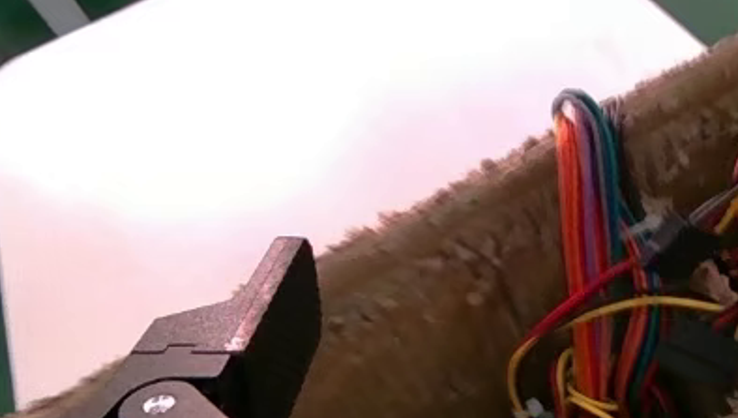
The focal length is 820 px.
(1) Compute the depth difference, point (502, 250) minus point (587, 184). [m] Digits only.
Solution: 0.039
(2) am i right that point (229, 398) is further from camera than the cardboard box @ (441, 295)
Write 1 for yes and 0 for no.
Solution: 0
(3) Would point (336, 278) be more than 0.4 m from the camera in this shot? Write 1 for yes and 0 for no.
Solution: 0
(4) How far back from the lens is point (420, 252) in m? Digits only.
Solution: 0.255
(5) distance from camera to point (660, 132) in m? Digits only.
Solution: 0.252
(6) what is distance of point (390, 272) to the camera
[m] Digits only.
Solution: 0.255
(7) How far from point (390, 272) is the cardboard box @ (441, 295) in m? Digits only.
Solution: 0.020
